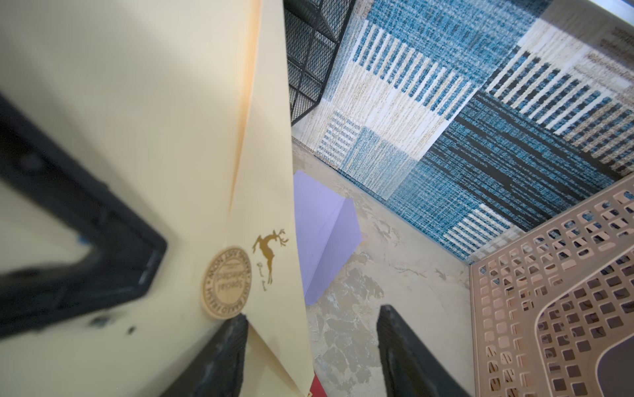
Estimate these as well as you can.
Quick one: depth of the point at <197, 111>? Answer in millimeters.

~66 mm

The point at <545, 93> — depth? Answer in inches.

~12.9 in

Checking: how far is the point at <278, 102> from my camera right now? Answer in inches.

~4.0 in

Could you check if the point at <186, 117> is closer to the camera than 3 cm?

nope

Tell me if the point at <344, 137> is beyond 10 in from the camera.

yep

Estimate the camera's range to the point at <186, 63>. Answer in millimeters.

~62 mm

